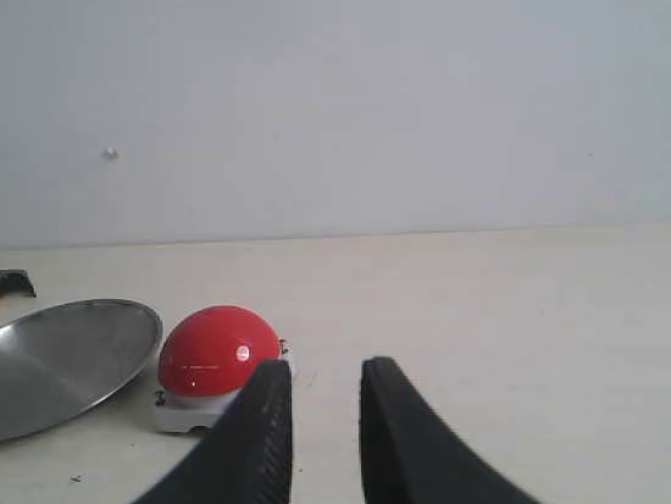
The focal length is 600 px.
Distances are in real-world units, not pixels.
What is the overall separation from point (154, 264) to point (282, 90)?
257mm

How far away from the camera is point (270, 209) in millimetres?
727

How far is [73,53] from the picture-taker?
668mm

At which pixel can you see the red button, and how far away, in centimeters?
(218, 350), 41.6 centimeters

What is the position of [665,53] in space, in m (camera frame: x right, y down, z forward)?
(0.305, -0.185, 0.566)

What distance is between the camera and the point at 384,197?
0.691 m

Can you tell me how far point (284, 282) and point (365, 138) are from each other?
0.594 feet

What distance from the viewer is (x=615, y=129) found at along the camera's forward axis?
0.609m

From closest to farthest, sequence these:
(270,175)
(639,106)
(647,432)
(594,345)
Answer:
(647,432), (594,345), (639,106), (270,175)

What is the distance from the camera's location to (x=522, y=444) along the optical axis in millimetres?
395

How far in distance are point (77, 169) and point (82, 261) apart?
0.116 metres

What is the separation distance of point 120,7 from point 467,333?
19.18 inches

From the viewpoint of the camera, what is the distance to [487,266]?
611mm

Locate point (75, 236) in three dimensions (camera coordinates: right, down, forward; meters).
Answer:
(-0.348, -0.021, 0.800)

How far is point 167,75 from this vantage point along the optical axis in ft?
2.171

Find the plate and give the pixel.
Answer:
(39, 366)

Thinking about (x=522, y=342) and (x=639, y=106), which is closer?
(x=522, y=342)

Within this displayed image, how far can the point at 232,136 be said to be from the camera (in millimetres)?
686
